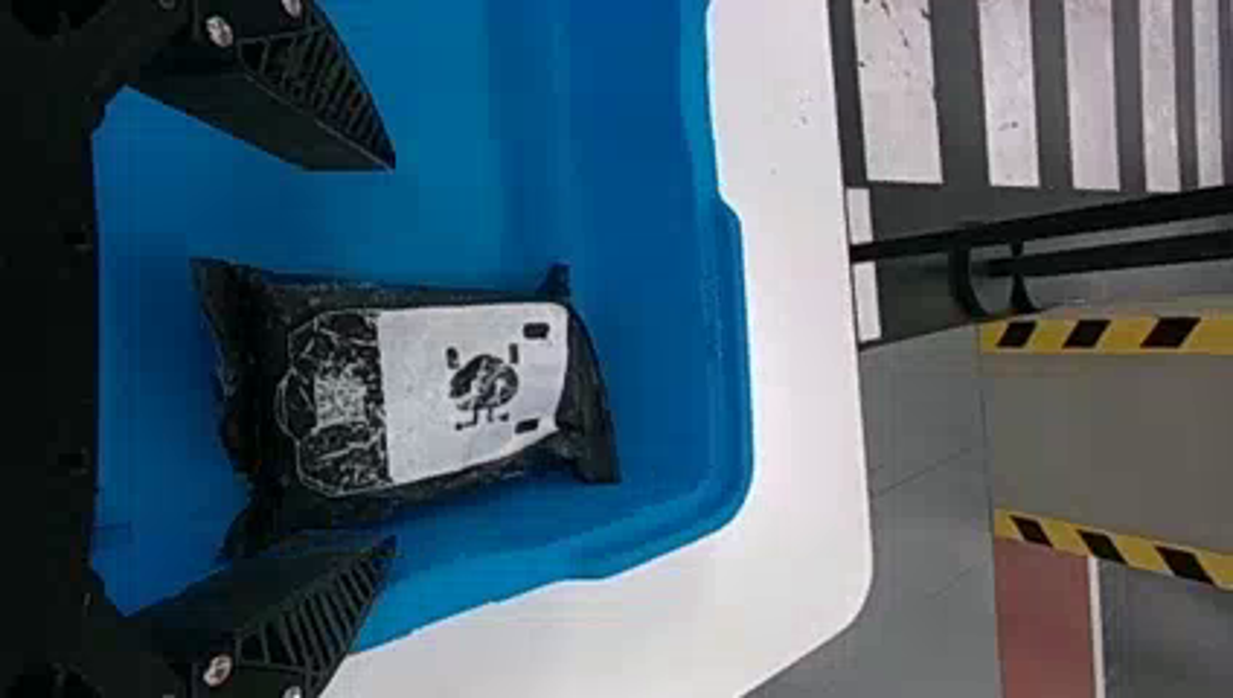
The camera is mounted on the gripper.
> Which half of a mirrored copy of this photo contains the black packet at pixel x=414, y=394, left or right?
Right
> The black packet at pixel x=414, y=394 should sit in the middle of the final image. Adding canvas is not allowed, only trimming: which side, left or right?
Right
